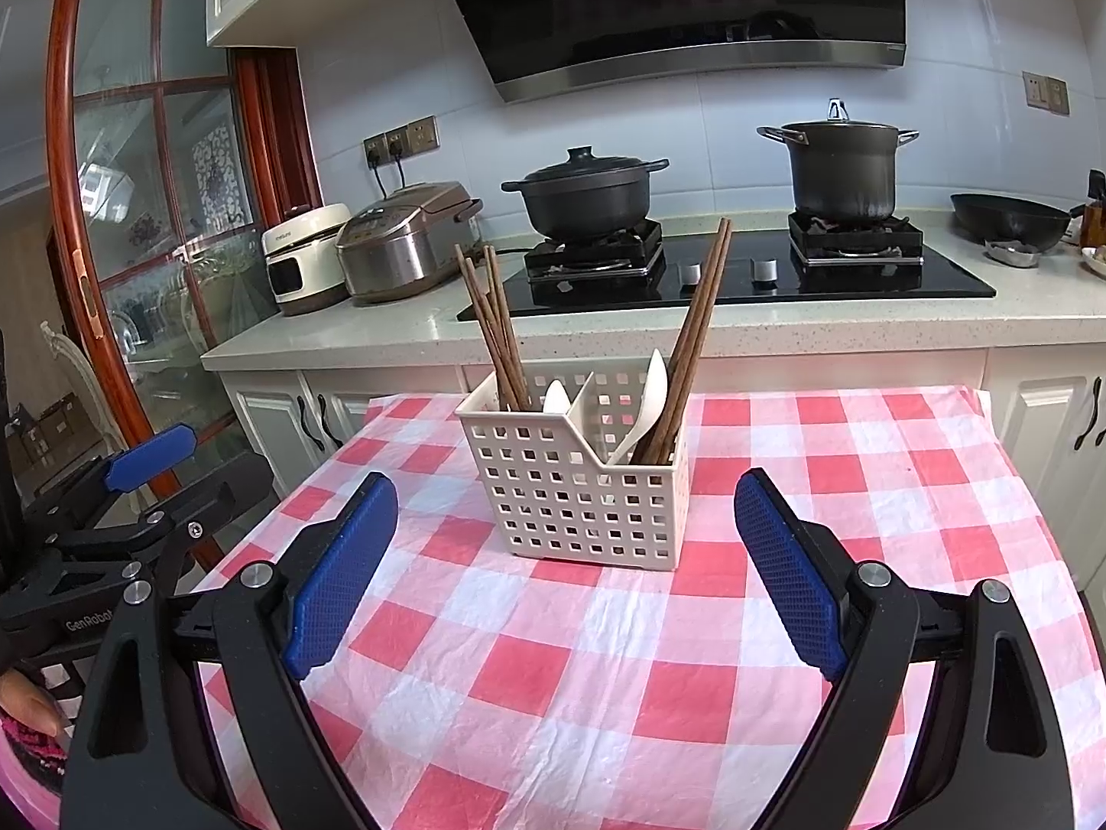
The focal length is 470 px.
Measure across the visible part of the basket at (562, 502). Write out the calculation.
Actual size ≈ 15.8 cm
Edge pixels: (572, 360), (572, 560)
Size in pixels = 560 - 360 = 200 px
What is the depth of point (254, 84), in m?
1.077
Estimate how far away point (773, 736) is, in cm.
18.4
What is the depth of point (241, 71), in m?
1.028
